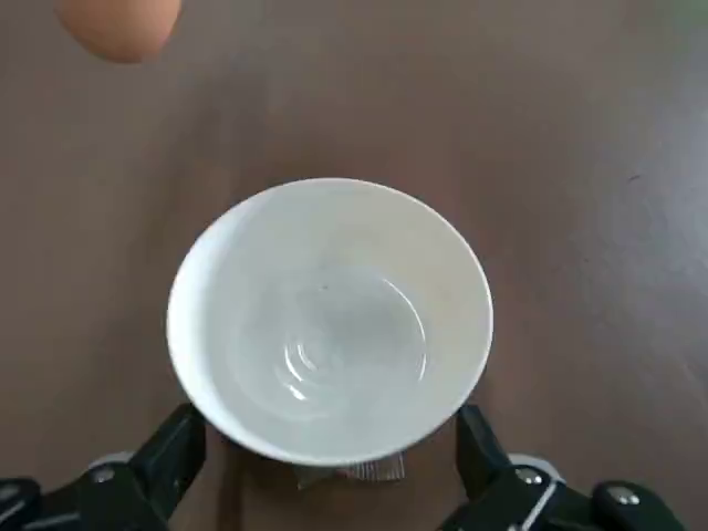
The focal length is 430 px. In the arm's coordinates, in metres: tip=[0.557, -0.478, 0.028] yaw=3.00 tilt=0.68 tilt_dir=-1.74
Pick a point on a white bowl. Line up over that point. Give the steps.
White bowl: pixel (330, 309)
Where the gripper would land: (333, 412)
Gap right in the image ≈ -0.003 m
Gap up in the image ≈ 0.042 m
Image right, in the arm's axes = (cos(yaw), sin(yaw)) = (cos(3.00), sin(3.00)) = (-0.990, 0.141)
Image up, in the arm's axes = (-sin(yaw), cos(yaw)) = (-0.141, -0.990)
Move = gap right · image right + gap up · image up = -0.003 · (-0.990, 0.141) + 0.042 · (-0.141, -0.990) = (-0.003, -0.042) m
New position = tip + move = (0.557, -0.478) + (-0.003, -0.042) = (0.554, -0.520) m
Distance to move = √((-0.003)² + (-0.042)²) = 0.042 m
Already lined up (within 0.02 m)? 0.042 ≥ 0.02, so no
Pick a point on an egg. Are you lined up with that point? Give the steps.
Egg: pixel (118, 30)
Where the gripper would land: (333, 412)
Gap right in the image ≈ -0.085 m
Gap up in the image ≈ 0.126 m
Image right, in the arm's axes = (cos(yaw), sin(yaw)) = (cos(3.00), sin(3.00)) = (-0.990, 0.141)
Image up, in the arm's axes = (-sin(yaw), cos(yaw)) = (-0.141, -0.990)
Move = gap right · image right + gap up · image up = -0.085 · (-0.990, 0.141) + 0.126 · (-0.141, -0.990) = (0.066, -0.137) m
New position = tip + move = (0.557, -0.478) + (0.066, -0.137) = (0.623, -0.615) m
Distance to move = √(0.066² + (-0.137)²) = 0.152 m
Lined up (within 0.02 m)? 0.152 ≥ 0.02, so no
